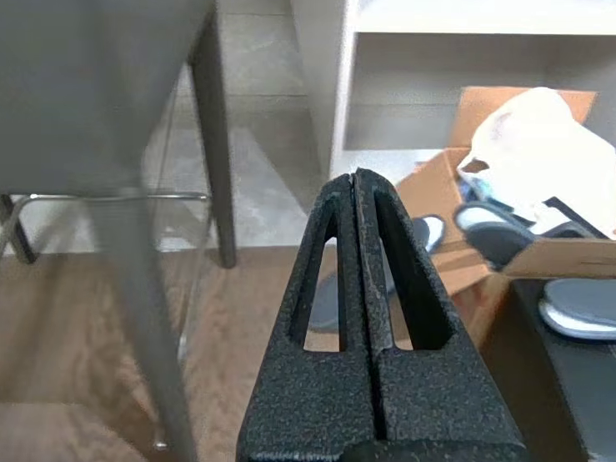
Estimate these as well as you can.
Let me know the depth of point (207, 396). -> About 86.9cm
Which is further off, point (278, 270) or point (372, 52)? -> Point (372, 52)
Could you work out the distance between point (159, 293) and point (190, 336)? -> About 49.4cm
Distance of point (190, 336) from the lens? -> About 95.0cm
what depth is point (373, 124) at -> About 126.5cm
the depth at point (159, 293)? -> About 47.8cm
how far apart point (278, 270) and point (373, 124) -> About 44.2cm
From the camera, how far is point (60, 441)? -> About 80.9cm
